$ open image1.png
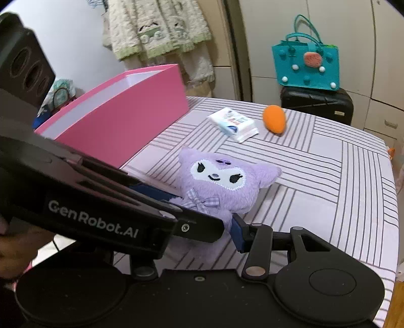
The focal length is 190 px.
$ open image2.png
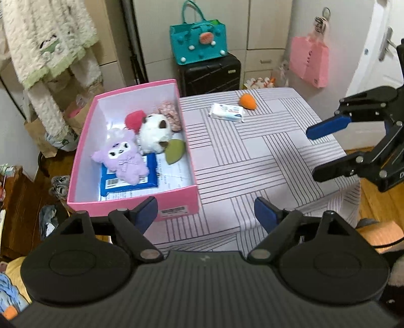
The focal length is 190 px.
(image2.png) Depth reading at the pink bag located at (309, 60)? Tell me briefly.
About 909 mm.
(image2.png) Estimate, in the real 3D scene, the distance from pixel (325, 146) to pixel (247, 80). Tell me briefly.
Best guess: 1089 mm.
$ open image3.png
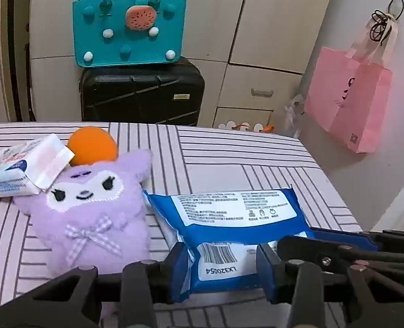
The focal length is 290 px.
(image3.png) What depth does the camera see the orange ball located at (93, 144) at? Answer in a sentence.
It's roughly 197 mm from the lens.
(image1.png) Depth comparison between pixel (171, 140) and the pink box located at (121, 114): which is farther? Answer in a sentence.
Pixel (171, 140) sits farther back.
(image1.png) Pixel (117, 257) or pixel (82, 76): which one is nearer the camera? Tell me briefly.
Pixel (117, 257), it seems.
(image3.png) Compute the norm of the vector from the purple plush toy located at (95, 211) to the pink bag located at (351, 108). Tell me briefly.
roughly 805 mm
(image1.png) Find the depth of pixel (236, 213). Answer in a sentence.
It's roughly 139 mm from the lens.
